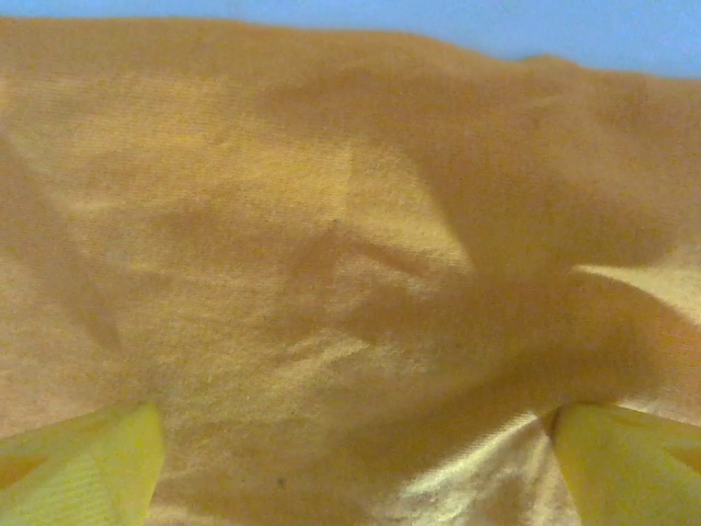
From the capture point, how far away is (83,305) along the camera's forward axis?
0.093 meters

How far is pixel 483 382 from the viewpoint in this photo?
0.292ft

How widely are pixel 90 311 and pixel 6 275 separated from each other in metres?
0.020

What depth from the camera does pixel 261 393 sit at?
0.095m

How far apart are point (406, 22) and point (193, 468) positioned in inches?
4.17

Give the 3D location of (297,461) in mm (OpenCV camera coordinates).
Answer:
(-12, 45, 97)

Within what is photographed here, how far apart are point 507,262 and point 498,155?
0.020 metres

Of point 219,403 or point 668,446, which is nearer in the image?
point 668,446

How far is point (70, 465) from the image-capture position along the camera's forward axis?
0.066 m

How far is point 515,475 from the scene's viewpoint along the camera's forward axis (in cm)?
9.5

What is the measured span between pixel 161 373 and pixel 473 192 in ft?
0.252

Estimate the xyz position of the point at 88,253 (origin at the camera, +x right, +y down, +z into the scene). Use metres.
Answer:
(-0.055, -0.002, 0.089)

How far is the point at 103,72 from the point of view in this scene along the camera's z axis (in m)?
0.079

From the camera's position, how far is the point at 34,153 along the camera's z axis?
85 mm

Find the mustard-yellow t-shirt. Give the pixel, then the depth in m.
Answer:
(329, 219), 0.083 m

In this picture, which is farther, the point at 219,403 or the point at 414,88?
the point at 219,403

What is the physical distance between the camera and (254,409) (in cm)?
9.6
